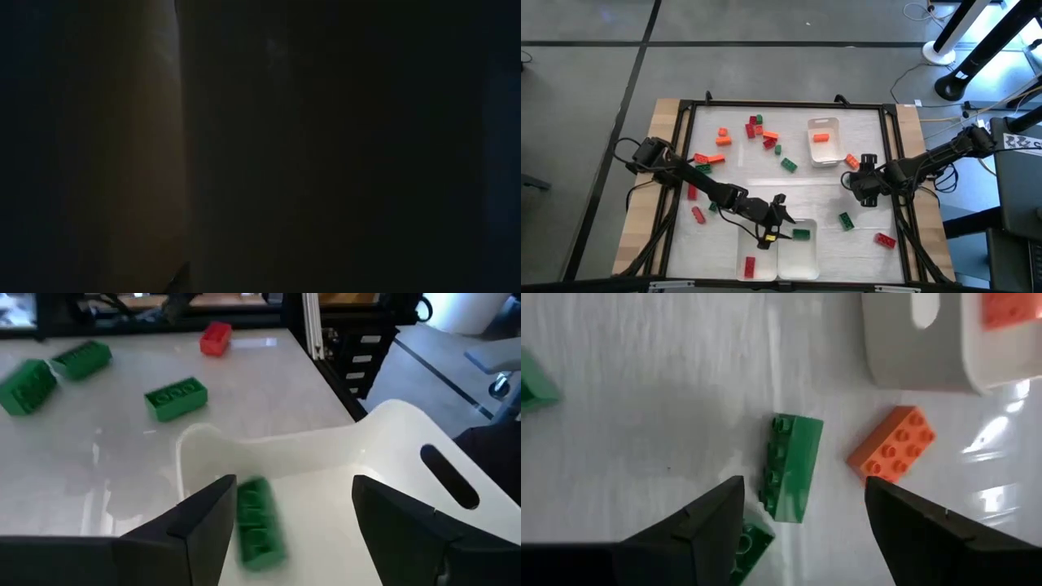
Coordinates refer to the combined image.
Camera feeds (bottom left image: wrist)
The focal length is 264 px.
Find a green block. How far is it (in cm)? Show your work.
Location: (259, 521)
Endpoints: (247, 479), (265, 567)
Size in pixels = √((265 − 247)² + (567 − 479)²) = 90 px
Real size ≈ 7.0 cm
Depth = focal length × real size ÷ size in pixels = 264 × 7.0 ÷ 90 = 20.5 cm
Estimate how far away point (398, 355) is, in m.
2.216
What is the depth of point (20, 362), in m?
0.353
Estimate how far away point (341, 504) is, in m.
0.243
